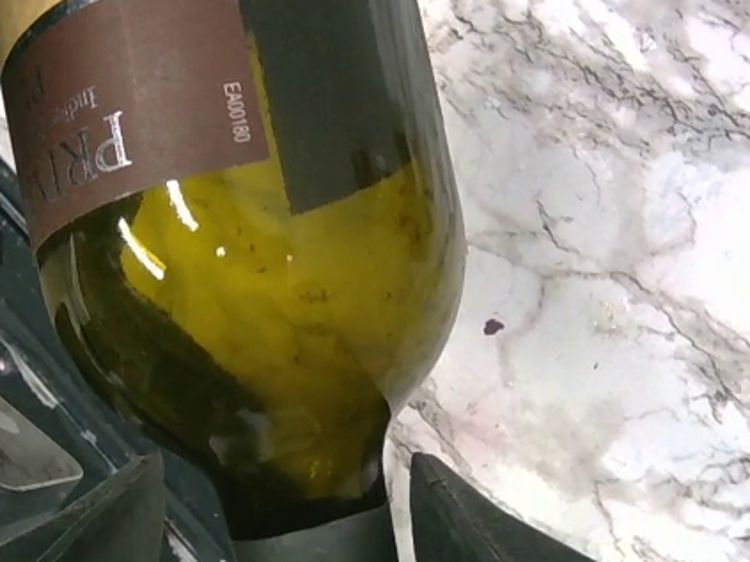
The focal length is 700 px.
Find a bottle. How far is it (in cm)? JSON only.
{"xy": [233, 167], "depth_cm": 9.6}
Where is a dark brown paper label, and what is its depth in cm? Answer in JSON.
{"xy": [132, 96], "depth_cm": 9.5}
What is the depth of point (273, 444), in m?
0.11
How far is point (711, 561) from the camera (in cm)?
31.6
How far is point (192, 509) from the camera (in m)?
0.42
